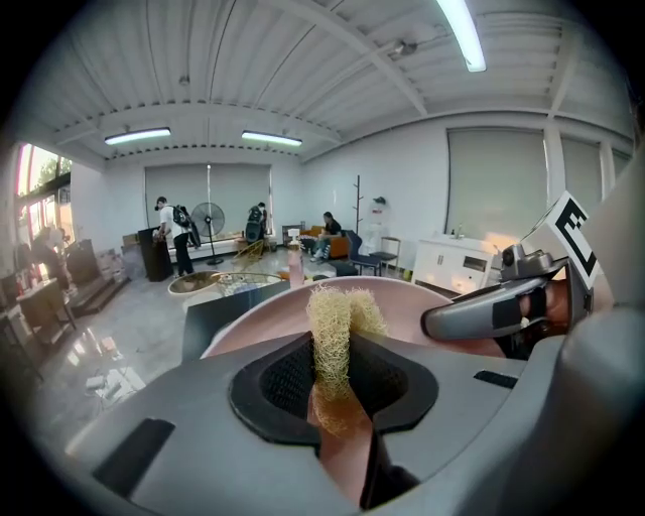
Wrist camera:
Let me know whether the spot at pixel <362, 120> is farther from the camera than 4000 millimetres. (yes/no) no
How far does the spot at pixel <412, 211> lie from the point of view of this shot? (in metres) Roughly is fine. Roughly 2.46 metres.
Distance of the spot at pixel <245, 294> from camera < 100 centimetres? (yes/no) yes
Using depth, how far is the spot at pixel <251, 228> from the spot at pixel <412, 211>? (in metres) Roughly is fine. About 3.26 metres.
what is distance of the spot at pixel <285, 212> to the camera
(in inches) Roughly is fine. Looks like 181 inches.
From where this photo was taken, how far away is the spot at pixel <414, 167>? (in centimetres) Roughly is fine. Depth: 225 centimetres.
